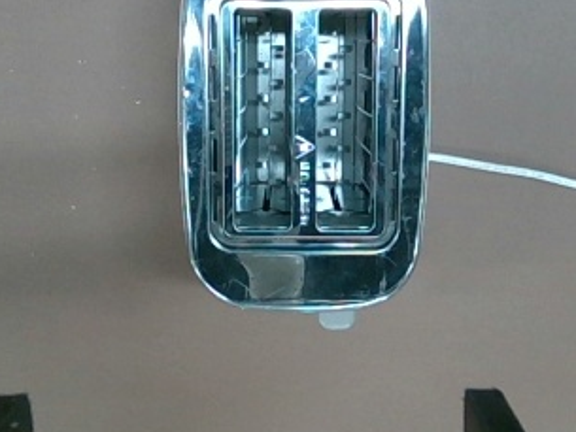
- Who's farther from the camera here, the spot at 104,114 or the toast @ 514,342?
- No toast in view, so I can't say.
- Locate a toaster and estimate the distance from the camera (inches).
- 303,136, 17.9 in
